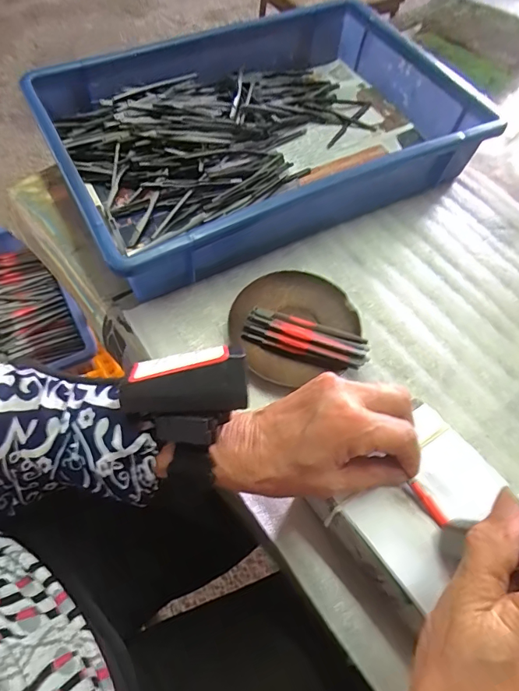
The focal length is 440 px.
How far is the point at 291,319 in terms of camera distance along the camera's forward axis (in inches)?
15.36

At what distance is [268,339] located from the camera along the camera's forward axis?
1.250 feet

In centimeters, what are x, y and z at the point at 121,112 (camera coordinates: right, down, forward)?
(-14.9, -25.1, 46.8)

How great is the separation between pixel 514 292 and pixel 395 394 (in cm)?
25.6

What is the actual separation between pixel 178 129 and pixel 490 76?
1.604 feet

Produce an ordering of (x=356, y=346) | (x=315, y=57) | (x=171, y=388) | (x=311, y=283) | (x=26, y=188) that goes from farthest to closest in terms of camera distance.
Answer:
(x=315, y=57) → (x=26, y=188) → (x=311, y=283) → (x=356, y=346) → (x=171, y=388)

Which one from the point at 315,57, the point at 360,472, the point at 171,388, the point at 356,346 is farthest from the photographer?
the point at 315,57

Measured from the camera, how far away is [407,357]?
15.67 inches

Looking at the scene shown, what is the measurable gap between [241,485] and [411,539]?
11.1cm

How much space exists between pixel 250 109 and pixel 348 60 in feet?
0.686

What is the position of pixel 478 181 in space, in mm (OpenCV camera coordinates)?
(253, -190, 516)

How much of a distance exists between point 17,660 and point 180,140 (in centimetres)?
45.7

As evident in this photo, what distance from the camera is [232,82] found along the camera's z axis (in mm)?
530

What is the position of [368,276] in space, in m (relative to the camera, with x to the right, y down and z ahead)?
(0.108, -0.069, 0.439)

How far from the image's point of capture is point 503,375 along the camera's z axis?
0.398 metres

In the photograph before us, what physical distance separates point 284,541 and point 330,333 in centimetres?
17.0

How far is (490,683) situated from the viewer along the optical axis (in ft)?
0.567

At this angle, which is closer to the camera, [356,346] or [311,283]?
[356,346]

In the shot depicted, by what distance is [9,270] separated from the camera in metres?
0.716

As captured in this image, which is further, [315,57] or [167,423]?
[315,57]

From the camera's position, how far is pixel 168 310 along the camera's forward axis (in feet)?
1.337

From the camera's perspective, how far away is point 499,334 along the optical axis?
0.417m

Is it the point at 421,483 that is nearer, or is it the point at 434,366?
the point at 421,483
